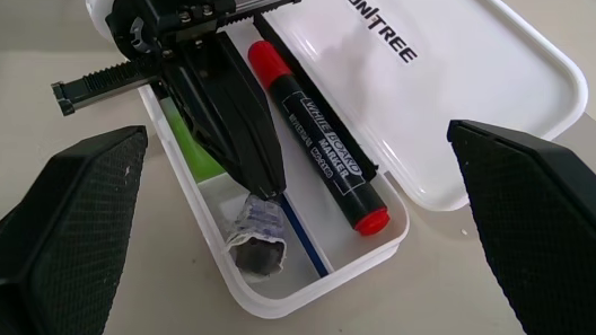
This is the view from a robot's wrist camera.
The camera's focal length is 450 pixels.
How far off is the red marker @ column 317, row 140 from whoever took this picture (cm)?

Approx. 22.2 cm

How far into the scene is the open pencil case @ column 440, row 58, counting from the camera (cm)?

Approx. 20.9 cm

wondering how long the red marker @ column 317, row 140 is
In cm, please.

Approx. 12.4 cm

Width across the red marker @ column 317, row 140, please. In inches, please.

Approx. 0.6 in

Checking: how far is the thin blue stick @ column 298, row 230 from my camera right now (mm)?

Approx. 204 mm

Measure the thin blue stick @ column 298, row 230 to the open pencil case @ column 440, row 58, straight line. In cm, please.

Approx. 10.4 cm

